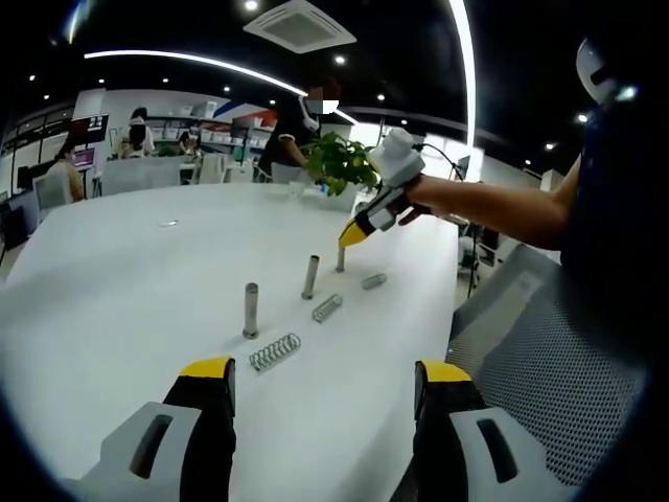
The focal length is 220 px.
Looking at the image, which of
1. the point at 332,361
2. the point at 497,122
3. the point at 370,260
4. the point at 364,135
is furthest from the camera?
the point at 364,135

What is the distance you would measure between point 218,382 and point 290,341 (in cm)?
13.4

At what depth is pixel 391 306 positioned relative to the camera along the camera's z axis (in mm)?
309

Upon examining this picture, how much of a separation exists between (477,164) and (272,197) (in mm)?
5192

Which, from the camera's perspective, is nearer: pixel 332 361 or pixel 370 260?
pixel 332 361

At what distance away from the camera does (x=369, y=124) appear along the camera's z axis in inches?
198.61

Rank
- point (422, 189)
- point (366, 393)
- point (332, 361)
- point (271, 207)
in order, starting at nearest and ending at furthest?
1. point (366, 393)
2. point (332, 361)
3. point (422, 189)
4. point (271, 207)

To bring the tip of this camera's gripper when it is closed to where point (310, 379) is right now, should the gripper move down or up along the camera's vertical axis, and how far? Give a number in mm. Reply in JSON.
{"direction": "down", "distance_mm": 47}

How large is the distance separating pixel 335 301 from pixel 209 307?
157 mm

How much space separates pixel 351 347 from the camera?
0.220 m

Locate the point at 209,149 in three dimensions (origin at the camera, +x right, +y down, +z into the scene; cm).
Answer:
(-253.5, -227.1, 370.3)

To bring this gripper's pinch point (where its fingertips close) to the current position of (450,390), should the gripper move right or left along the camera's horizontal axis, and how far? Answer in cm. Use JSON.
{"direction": "right", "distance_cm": 4.8}

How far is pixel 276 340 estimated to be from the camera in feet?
0.682

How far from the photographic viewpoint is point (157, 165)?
2.645 feet

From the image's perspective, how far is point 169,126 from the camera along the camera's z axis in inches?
117.34

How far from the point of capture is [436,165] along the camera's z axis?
172.84 inches

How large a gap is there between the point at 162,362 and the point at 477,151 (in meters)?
5.831

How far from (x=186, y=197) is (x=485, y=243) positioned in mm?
3925

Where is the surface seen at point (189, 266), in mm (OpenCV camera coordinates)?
(-214, 12, 286)

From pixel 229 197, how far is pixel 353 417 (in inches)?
32.77

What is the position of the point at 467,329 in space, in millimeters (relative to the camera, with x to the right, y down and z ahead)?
(211, 111, 283)

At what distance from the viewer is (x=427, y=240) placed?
0.783 m

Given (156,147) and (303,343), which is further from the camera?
(156,147)

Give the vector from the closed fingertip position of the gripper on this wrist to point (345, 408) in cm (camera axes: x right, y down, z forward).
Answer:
(0.8, 6.4, 3.5)

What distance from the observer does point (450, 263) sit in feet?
1.922

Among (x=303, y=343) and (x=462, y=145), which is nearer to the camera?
(x=303, y=343)

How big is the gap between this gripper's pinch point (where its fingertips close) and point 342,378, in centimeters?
8.3
